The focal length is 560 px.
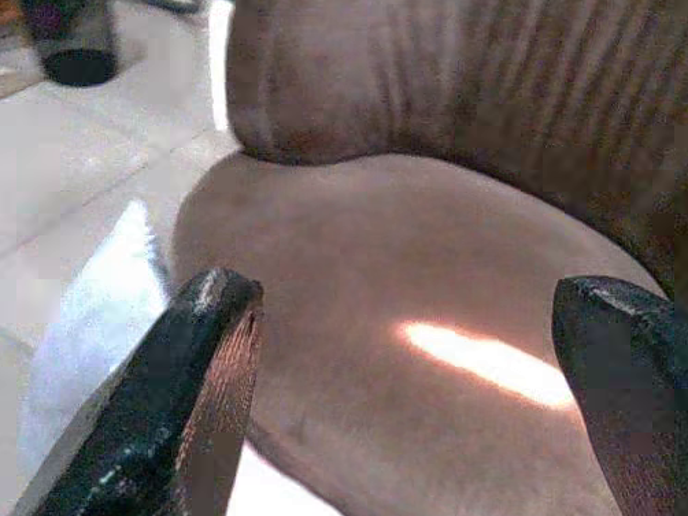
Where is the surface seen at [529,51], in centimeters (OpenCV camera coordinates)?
(24.1, -26.9, 71.1)

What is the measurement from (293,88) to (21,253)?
2.312ft

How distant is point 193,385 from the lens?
2.60 inches

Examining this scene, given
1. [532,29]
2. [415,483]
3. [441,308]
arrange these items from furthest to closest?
[532,29] > [441,308] > [415,483]

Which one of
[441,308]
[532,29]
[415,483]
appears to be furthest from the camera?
[532,29]

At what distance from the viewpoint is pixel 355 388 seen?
512 mm

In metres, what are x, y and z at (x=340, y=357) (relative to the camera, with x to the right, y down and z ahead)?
(-0.003, 0.095, 0.529)

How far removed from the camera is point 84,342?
1.965 feet

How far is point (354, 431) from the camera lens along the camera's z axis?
496mm

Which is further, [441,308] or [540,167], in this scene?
[540,167]

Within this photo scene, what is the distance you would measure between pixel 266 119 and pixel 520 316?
1.280ft

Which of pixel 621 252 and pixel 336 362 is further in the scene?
pixel 621 252

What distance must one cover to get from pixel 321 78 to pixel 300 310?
0.308 meters

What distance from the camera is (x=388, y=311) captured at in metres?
0.559

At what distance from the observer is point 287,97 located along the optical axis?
0.693 meters

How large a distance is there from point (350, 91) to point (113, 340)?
41.6 centimetres

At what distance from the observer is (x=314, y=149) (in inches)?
29.82

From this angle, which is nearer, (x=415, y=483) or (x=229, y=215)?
(x=415, y=483)

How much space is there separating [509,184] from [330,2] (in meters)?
0.352

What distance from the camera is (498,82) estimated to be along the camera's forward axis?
29.08 inches

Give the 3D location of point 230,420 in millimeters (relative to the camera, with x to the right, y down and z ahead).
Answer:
(-17, 24, 83)

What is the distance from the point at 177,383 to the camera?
6.6 centimetres

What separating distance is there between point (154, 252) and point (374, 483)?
364 mm
